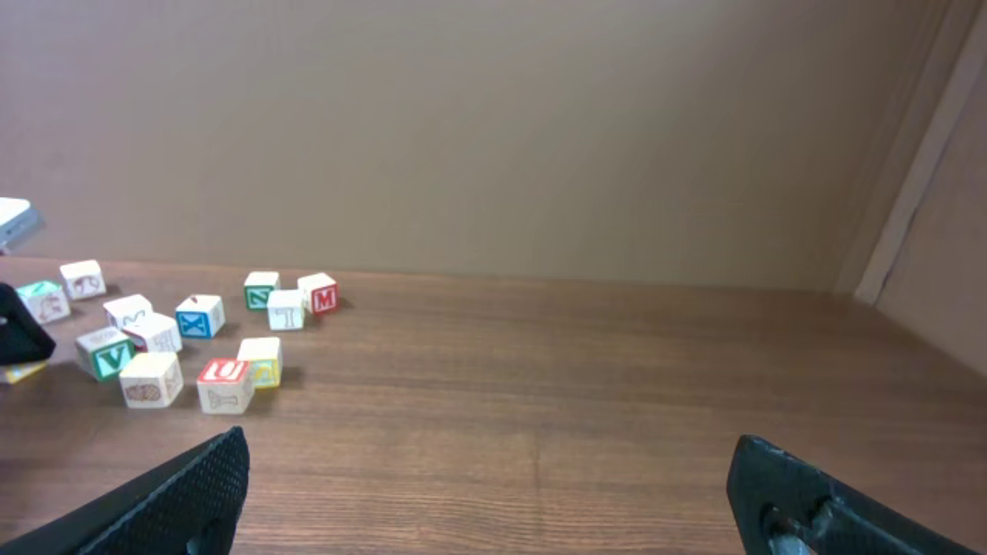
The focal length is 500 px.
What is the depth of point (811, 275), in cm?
67.7
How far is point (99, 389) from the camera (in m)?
0.394
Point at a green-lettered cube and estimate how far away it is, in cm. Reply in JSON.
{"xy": [104, 346], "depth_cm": 39.6}
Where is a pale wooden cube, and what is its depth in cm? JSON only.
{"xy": [151, 383], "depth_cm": 36.9}
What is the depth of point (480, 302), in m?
0.582
